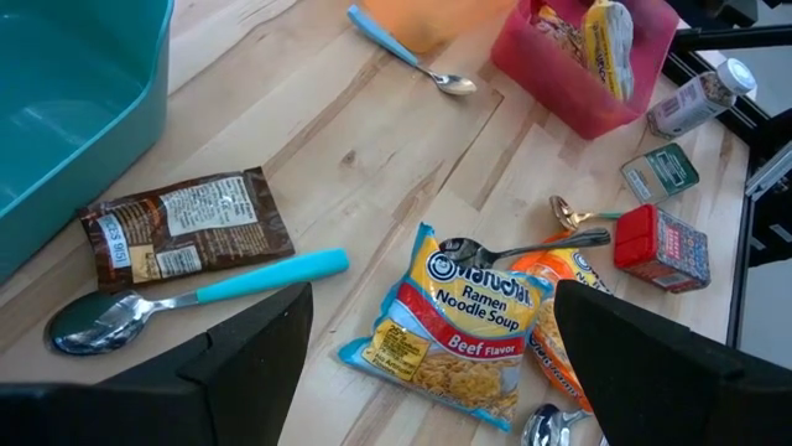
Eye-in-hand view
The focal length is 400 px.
Alignment to the blue-handled spoon @ [197, 297], two components please: lateral and vertical. (Unit: mm) Reply in plain English. -> About 144 mm to the left and 79 mm down.
Check whether the brown sachet @ [186, 223] lies right of the TCP. -> no
to reach the beef ramen packet @ [464, 323] do the jaws go right? -> yes
What is the depth gap between the gripper fingertips and the brown sachet @ [186, 223], along the approach direction only (mm)? Reply in plain English. -> The brown sachet @ [186, 223]: 162 mm.
What's the range from the camera to the blue-handled spoon @ [197, 297] (mm)? Reply in plain English. -> Close to 264 mm.
